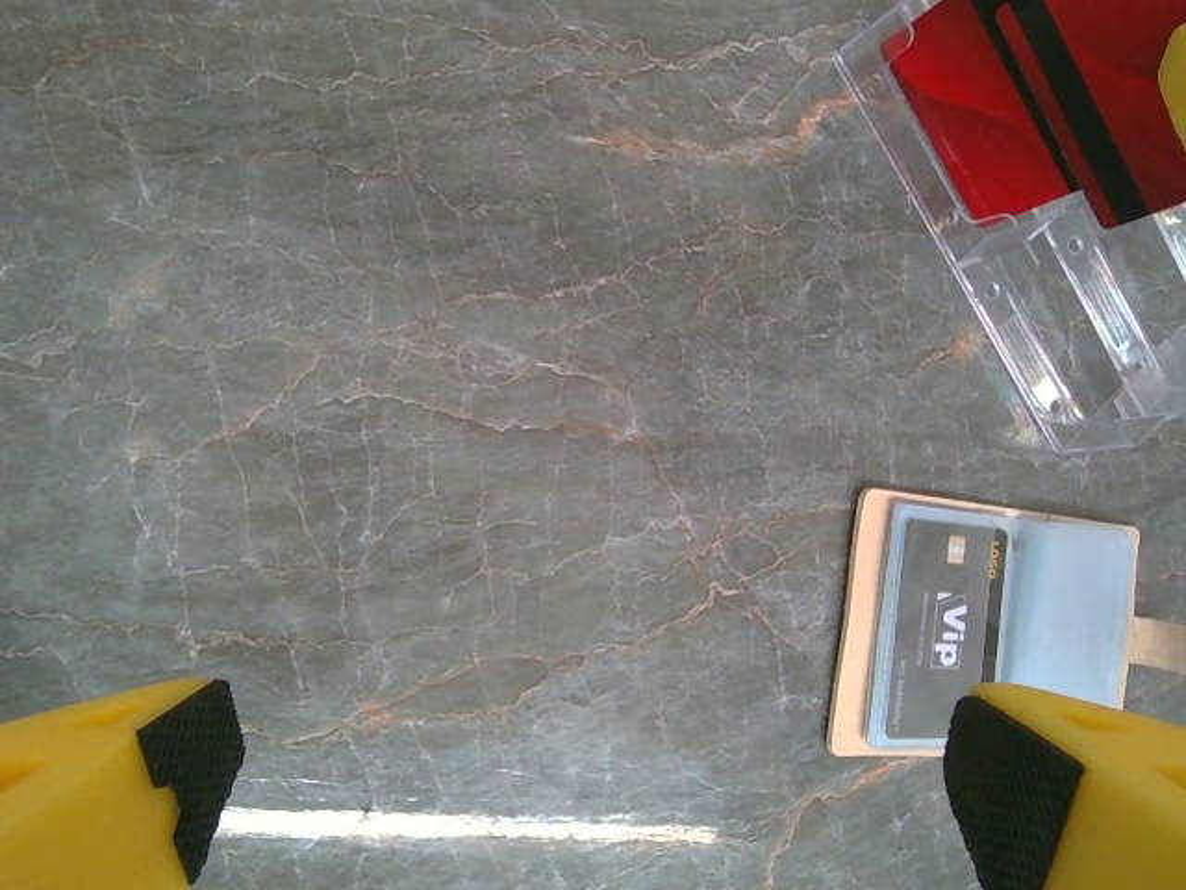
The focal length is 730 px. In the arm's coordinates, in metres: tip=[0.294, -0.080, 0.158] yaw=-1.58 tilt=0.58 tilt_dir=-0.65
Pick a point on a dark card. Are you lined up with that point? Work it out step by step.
Dark card: pixel (942, 607)
Going straight down, the gripper lands at: (428, 559)
Gap right in the picture ≈ 0.200 m
Gap up in the picture ≈ -0.031 m
Picture right, in the arm's axes = (cos(yaw), sin(yaw)) = (cos(-1.58), sin(-1.58)) = (-0.009, -1.000)
Picture up, in the arm's axes = (-sin(yaw), cos(yaw)) = (1.000, -0.009)
Move = gap right × picture right + gap up × picture up = 0.200 × (-0.009, -1.000) + (-0.031) × (1.000, -0.009) = (-0.033, -0.200) m
Target = tip + move = (0.294, -0.080) + (-0.033, -0.200) = (0.261, -0.280) m
Distance to move = √((-0.033)² + (-0.200)²) = 0.203 m
Lined up (within 0.02 m)? 0.203 ≥ 0.02, so no
